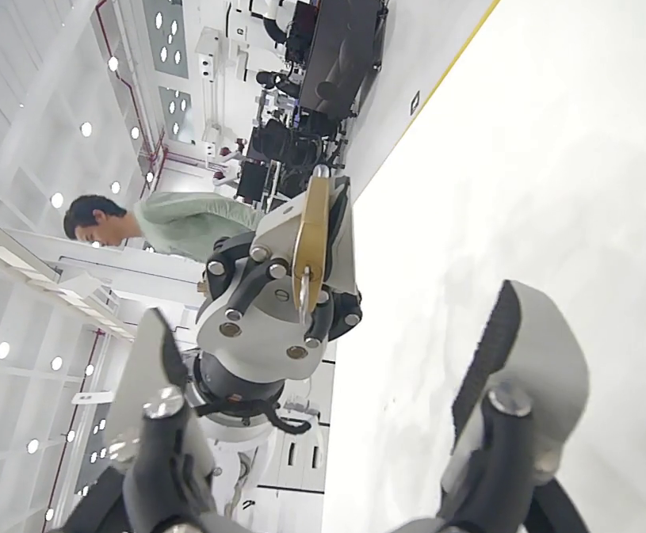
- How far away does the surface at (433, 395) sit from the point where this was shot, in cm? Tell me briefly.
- The camera sees the surface at (433, 395) at a depth of 32.7 cm.
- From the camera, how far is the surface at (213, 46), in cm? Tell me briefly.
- The surface at (213, 46) lies at roughly 498.9 cm from the camera.
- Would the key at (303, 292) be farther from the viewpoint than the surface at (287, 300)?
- No.
